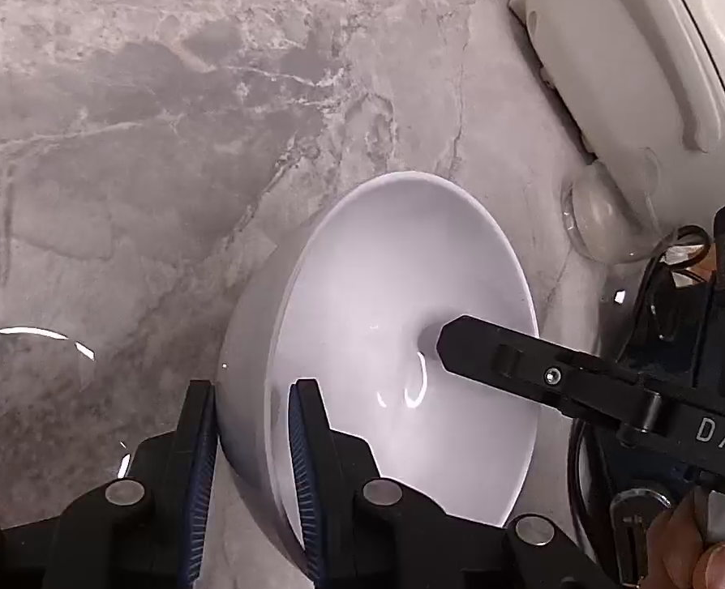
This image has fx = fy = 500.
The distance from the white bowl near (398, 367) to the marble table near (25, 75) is 0.186 m.
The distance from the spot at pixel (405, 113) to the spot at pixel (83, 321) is 0.218 m.
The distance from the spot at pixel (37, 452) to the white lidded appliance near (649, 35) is 0.456 m.
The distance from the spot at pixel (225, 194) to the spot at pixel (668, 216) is 0.392 m.
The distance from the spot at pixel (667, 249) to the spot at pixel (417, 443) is 0.361 m.
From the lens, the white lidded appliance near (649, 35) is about 0.307 m away.
